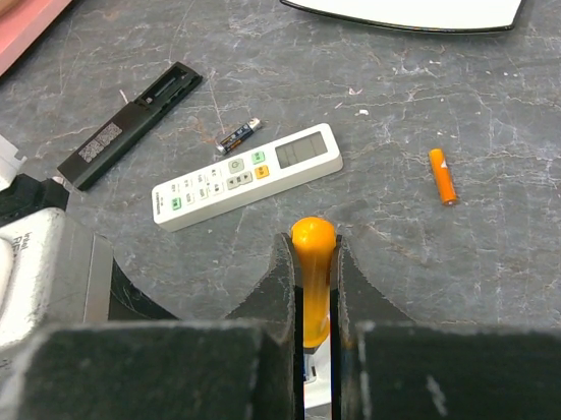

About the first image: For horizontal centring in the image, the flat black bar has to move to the right.
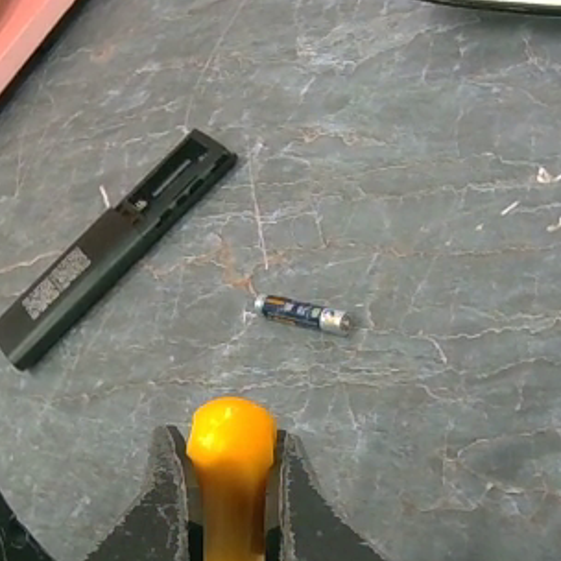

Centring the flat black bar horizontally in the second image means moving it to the right.
